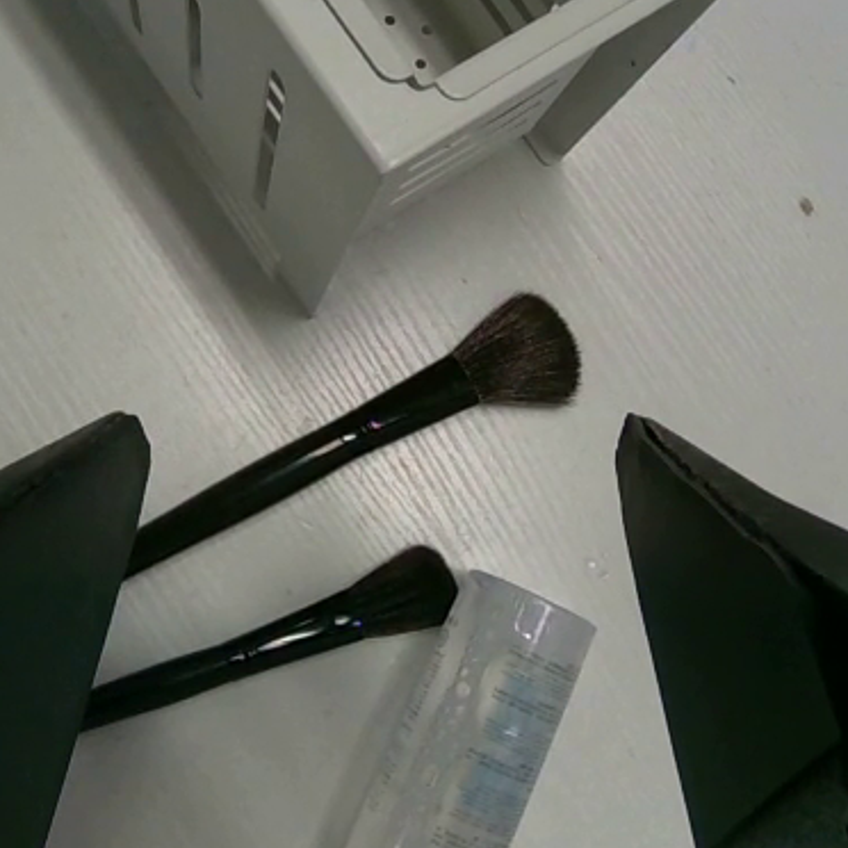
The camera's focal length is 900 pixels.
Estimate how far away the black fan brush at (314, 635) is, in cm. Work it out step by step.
Physical size ≈ 10.2 cm
Endpoints: (125, 719), (453, 575)
Size in the image = √((453 - 125)² + (719 - 575)²) = 358 px
Depth = focal length · physical size / size in the image = 900 · 10.2 / 358 = 25.6 cm
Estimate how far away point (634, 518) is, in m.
0.142
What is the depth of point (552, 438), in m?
0.297
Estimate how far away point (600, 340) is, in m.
0.307
